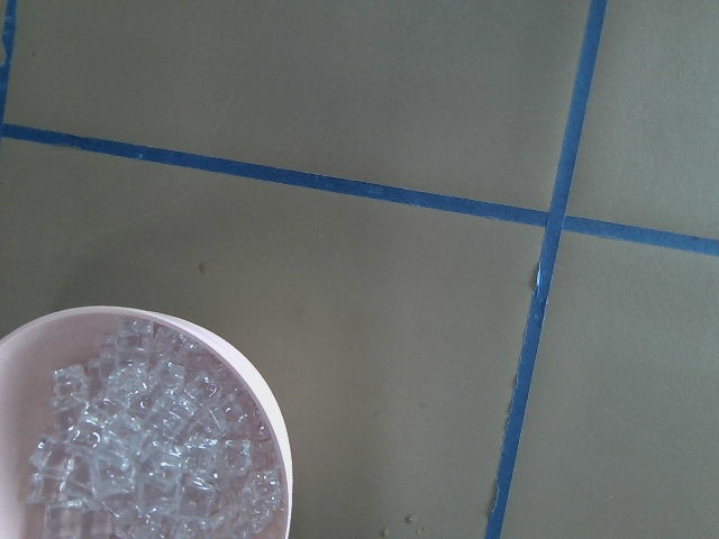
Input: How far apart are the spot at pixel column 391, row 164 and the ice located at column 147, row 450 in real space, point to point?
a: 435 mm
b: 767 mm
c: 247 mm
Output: c
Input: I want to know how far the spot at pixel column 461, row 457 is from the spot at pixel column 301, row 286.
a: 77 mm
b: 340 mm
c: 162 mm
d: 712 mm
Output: c
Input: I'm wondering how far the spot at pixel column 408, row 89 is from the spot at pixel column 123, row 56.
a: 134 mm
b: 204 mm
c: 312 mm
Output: b
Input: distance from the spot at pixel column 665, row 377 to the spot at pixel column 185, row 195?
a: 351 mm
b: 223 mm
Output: a
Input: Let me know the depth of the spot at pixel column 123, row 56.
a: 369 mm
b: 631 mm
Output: a
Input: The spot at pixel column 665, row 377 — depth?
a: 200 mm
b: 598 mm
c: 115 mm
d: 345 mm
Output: d
